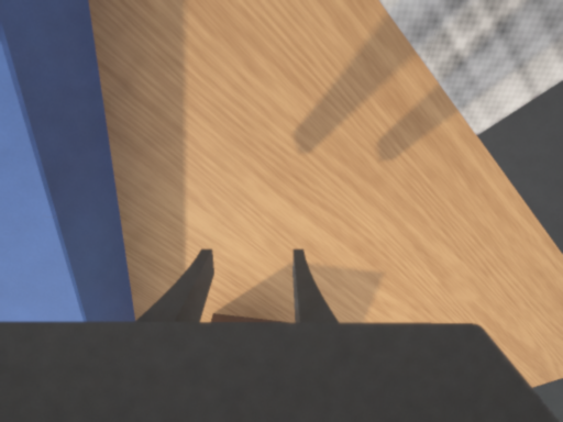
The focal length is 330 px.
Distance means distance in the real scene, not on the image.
(1) Between the spot at x=437, y=58 and the spot at x=470, y=192, how far is it? Use a full sentence.
Solution: The spot at x=470, y=192 and the spot at x=437, y=58 are 0.057 meters apart.
(2) Between the spot at x=363, y=56 and the spot at x=249, y=278, how far is it? Use a full sentence.
Solution: The spot at x=249, y=278 and the spot at x=363, y=56 are 0.115 meters apart.
(3) Between the spot at x=59, y=266 and the spot at x=555, y=179, how far is it? Use a full sentence.
Solution: The spot at x=555, y=179 and the spot at x=59, y=266 are 1.473 meters apart.
(4) Can you tell how far the spot at x=470, y=192 is from the camera? Use a full sentence.
Solution: Judging by eye, the spot at x=470, y=192 is 0.134 meters from the camera.
(5) Find the depth of the spot at x=555, y=179. Use a full sentence.
Solution: The camera sees the spot at x=555, y=179 at a depth of 1.150 meters.
(6) Give me the range from the camera to the spot at x=363, y=56. Use a full sentence.
Solution: The z-distance from the camera to the spot at x=363, y=56 is 0.108 meters.
